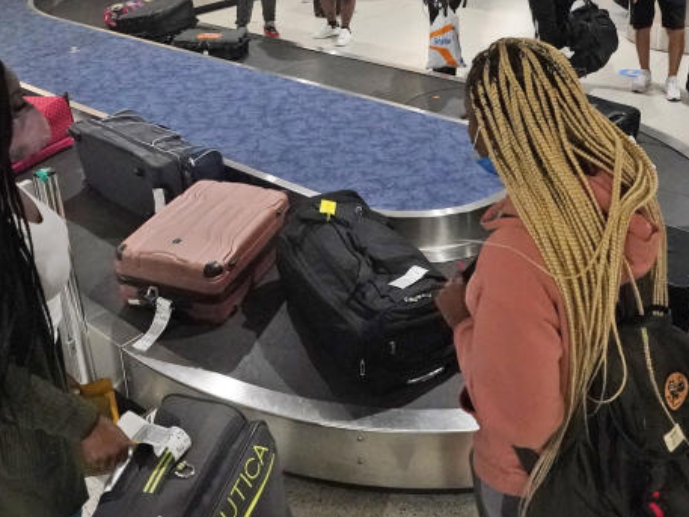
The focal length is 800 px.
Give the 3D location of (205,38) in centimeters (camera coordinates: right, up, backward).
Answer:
(-122, 199, -738)

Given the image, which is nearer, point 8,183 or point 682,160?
point 8,183

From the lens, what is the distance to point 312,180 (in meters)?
4.44

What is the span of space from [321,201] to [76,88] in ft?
10.6

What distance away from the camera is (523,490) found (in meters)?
1.58

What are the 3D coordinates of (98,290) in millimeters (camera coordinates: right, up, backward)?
(-1076, -133, -3803)

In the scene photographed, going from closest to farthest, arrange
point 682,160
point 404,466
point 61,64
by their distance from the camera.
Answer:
point 404,466, point 682,160, point 61,64

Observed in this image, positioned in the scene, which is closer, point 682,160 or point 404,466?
point 404,466

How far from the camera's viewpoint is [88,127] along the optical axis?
457 cm

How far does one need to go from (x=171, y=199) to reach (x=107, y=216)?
0.50 meters

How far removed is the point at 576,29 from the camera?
19.0ft

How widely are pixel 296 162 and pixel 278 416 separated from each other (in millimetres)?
2093

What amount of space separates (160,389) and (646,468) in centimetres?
212

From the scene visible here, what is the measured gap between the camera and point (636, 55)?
707 cm

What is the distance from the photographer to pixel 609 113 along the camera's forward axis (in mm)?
4336

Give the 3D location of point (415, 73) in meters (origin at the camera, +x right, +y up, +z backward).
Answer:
(0.63, 1.64, -6.98)

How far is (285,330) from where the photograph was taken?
338cm

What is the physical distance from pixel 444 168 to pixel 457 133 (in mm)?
519

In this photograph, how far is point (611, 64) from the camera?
23.9ft

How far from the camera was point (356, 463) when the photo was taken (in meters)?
2.85

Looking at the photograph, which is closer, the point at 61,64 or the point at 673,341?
the point at 673,341

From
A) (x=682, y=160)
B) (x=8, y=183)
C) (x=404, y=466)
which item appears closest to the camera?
(x=8, y=183)

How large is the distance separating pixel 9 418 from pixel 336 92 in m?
4.23
